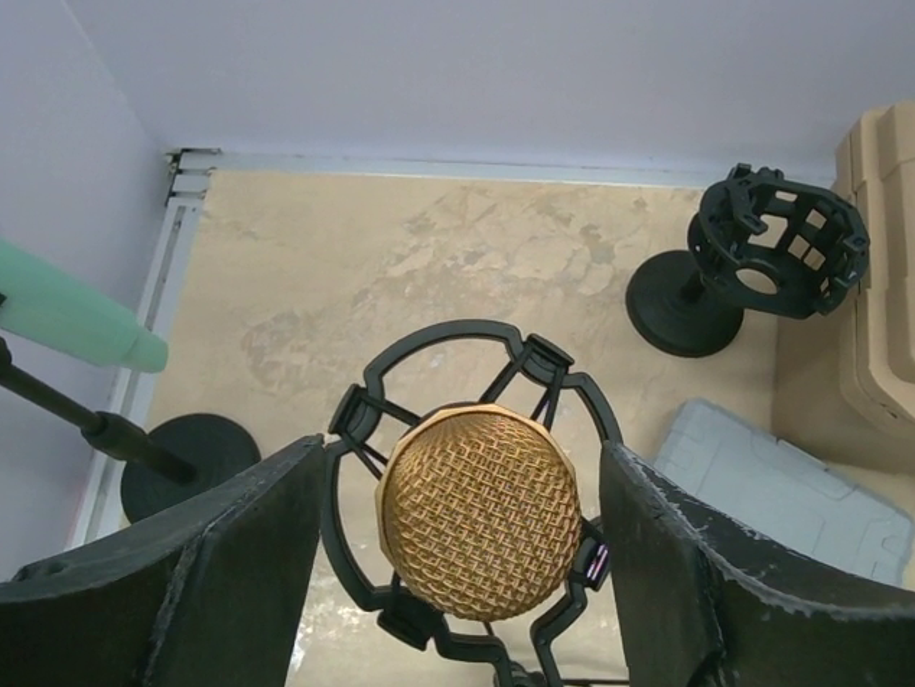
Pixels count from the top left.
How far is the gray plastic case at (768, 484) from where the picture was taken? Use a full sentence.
The gray plastic case at (768, 484) is at a depth of 47.4 centimetres.
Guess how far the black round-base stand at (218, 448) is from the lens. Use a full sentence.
The camera sees the black round-base stand at (218, 448) at a depth of 50.4 centimetres.
